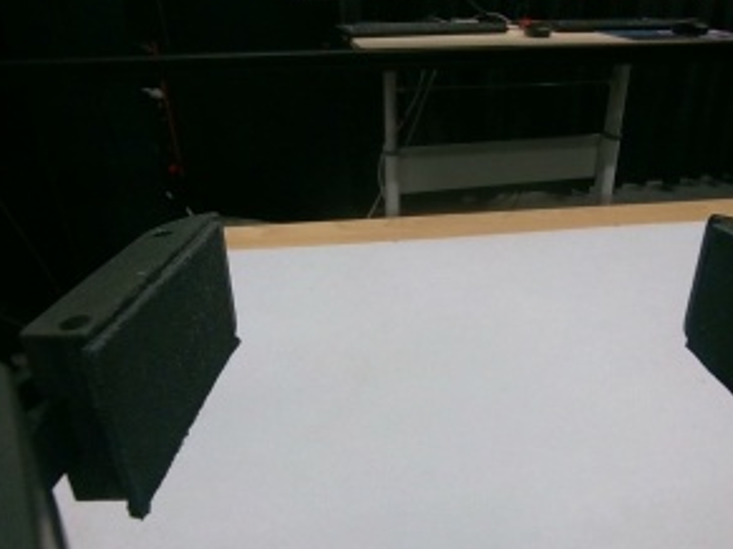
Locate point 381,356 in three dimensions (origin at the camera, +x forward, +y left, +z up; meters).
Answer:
(0.331, -0.010, -0.049)

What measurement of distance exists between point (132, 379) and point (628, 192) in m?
2.745

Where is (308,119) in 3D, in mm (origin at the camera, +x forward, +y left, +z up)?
(2100, 216, 588)

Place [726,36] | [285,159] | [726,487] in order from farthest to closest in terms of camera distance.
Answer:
[285,159]
[726,36]
[726,487]

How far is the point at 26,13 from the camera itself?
120.4 cm

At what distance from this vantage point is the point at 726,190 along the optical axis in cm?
248.8

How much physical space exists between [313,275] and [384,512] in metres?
0.226

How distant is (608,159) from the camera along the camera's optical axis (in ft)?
6.141

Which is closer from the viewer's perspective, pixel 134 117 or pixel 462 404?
pixel 462 404

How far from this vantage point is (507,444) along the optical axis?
0.261 m

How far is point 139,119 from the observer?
1.394 m

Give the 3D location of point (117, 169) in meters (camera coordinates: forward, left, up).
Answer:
(1.386, 0.601, 0.254)

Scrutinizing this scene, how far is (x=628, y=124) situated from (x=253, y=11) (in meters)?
1.698

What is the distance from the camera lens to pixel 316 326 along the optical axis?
1.201 ft

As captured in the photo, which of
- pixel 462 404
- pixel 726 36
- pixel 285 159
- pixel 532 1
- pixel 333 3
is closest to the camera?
pixel 462 404

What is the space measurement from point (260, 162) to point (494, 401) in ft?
6.539

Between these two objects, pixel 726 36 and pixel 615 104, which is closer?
pixel 726 36

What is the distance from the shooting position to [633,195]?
7.974 feet

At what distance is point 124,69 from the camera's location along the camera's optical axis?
1062mm

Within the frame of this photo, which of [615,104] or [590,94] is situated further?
[590,94]

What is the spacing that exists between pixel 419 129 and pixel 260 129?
0.632 meters

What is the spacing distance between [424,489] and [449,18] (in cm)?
172.5

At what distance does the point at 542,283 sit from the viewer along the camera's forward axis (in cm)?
39.8
